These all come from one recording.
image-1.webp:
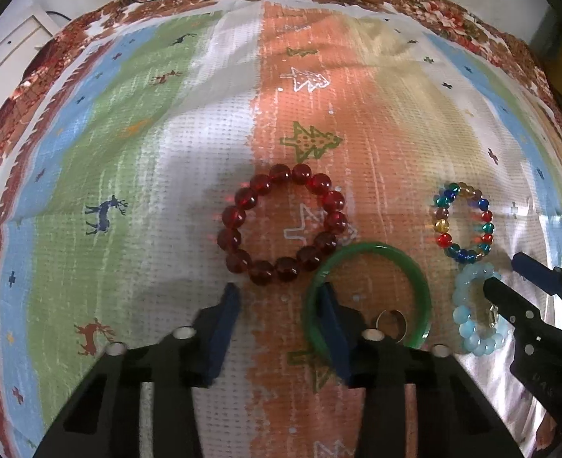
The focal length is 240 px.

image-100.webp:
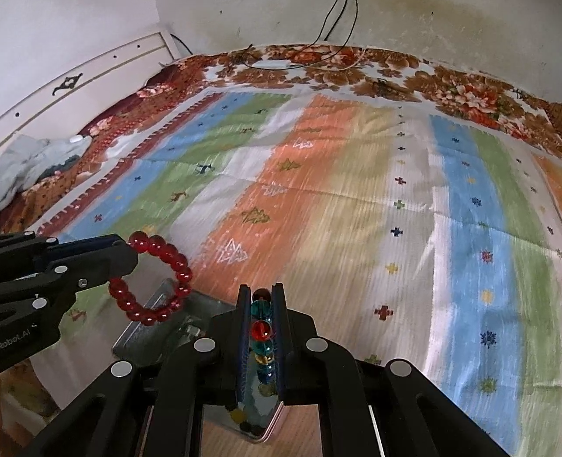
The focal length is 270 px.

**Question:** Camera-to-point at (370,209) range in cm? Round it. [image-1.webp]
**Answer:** roughly 14cm

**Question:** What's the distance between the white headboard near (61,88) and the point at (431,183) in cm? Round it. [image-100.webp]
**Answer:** roughly 116cm

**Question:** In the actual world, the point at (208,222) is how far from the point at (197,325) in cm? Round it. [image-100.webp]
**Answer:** roughly 16cm

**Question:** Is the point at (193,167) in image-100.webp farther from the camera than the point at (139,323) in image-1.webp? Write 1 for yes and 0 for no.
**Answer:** 1

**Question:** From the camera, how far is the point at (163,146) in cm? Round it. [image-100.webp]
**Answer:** roughly 55cm

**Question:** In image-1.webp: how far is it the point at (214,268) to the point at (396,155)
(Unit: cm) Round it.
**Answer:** roughly 14cm

